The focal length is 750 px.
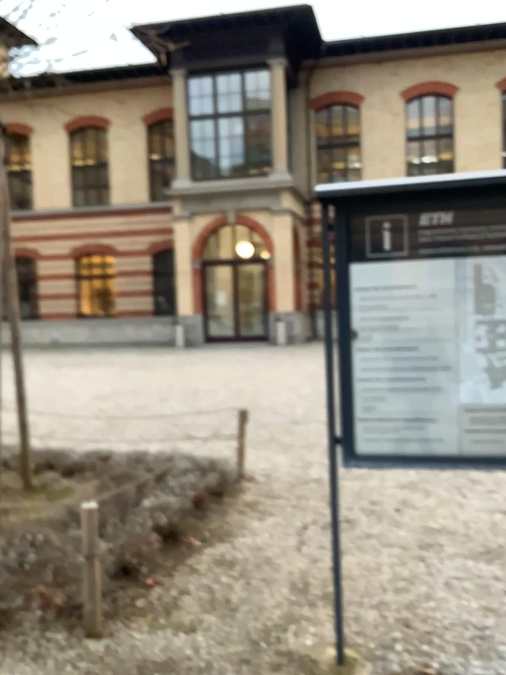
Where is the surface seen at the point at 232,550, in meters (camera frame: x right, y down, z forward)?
(-0.12, 1.26, 4.47)

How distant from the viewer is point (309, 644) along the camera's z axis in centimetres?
332

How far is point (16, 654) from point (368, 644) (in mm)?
1521

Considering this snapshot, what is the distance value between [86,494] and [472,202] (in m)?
2.98

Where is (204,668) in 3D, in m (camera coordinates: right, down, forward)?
(-0.20, 1.37, 3.10)

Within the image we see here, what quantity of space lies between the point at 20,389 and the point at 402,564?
8.00 ft

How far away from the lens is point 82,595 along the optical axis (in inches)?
144

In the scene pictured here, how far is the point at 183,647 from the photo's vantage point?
10.8 ft

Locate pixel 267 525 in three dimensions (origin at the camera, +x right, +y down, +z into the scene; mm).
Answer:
(93, 1222, 4872)

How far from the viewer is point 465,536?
15.5 feet

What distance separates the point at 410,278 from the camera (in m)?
3.06

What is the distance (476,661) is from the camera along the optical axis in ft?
10.3

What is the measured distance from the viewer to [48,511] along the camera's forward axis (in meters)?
4.48

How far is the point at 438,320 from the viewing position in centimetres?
303

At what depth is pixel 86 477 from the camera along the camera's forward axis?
4970 millimetres

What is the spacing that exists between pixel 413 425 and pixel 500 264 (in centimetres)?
73
